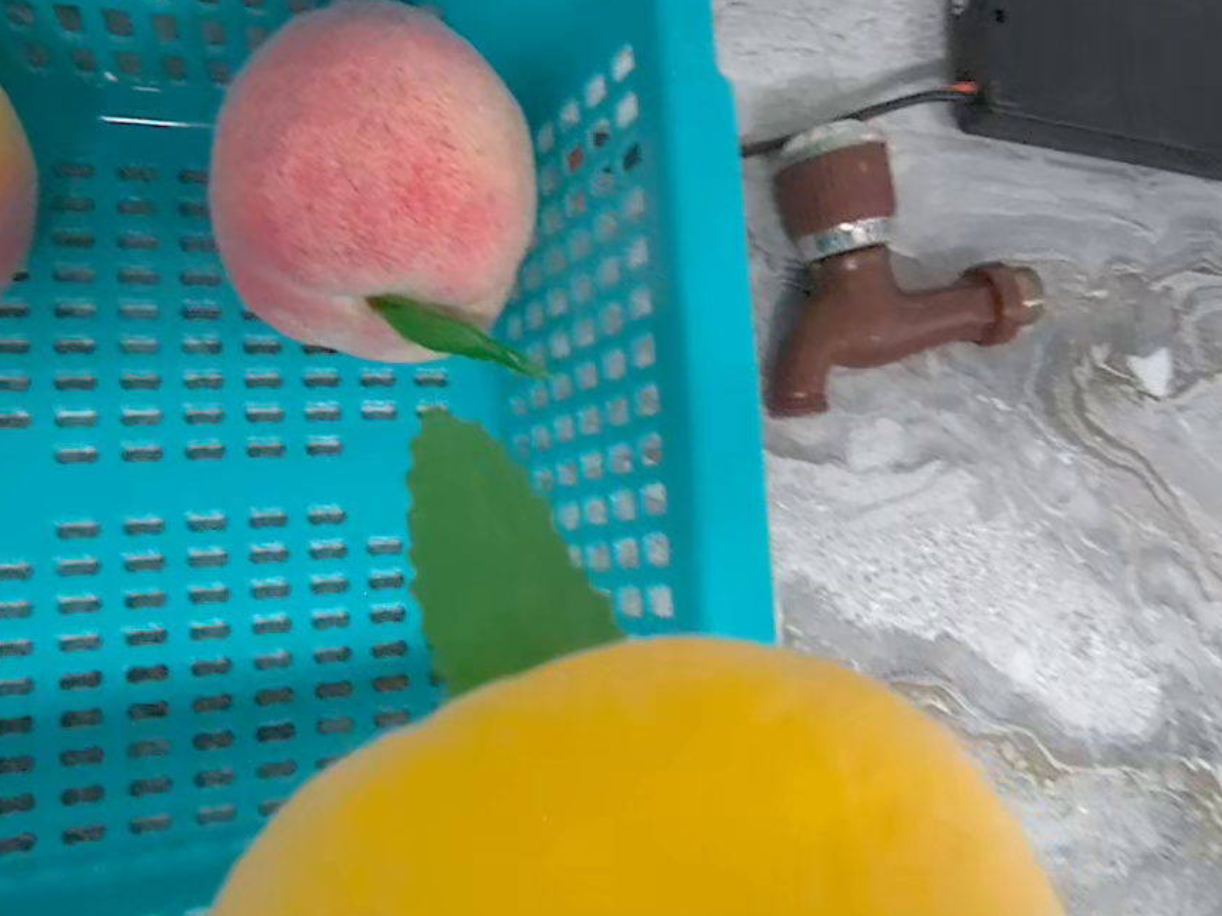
Q: The blushed peach — how wide is it in reality?
A: 69 millimeters
Q: In this picture, how far from the camera is the blushed peach?
A: The camera is 201 millimeters from the blushed peach.
